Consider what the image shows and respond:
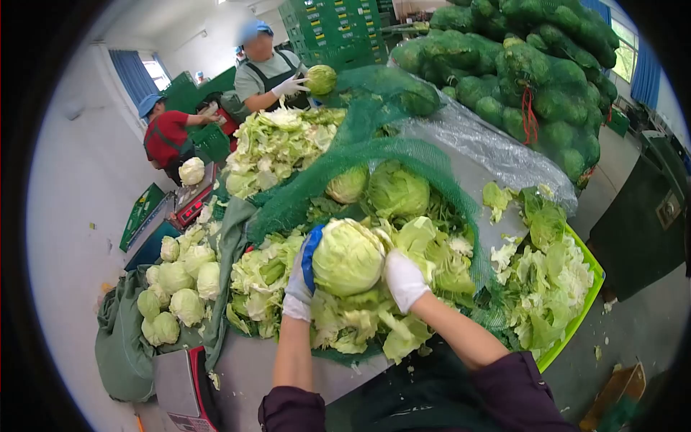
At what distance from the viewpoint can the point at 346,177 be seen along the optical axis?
61.2cm

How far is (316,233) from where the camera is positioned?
1.373 ft

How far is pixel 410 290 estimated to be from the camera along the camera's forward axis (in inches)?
14.78

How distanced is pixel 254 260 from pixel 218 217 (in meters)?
0.410

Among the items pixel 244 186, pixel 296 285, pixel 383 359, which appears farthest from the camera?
pixel 244 186

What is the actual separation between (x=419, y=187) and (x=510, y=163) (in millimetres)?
440

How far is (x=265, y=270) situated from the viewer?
1.819 feet

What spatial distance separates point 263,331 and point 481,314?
1.901ft

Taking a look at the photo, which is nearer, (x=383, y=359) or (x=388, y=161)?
(x=383, y=359)

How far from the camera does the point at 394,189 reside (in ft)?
1.725

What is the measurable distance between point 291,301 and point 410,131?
0.806 m

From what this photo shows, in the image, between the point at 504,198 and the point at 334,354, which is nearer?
the point at 334,354

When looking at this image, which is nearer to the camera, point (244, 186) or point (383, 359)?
point (383, 359)

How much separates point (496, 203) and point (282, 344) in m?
0.679

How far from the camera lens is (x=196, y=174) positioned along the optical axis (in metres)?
0.817

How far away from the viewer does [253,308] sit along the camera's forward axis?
0.513m

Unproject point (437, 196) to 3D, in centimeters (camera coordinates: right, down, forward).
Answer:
(22.1, -9.6, 65.3)

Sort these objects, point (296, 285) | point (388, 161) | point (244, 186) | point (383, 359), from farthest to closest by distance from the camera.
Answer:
1. point (244, 186)
2. point (388, 161)
3. point (383, 359)
4. point (296, 285)

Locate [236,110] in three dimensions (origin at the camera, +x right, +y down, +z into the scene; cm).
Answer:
(-145.0, -132.2, 192.3)

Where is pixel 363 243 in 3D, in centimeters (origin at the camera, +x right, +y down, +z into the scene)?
(-0.3, 2.9, 40.5)

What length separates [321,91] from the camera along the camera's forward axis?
896 mm

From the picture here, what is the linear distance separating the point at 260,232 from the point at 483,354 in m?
0.622

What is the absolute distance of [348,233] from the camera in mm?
402
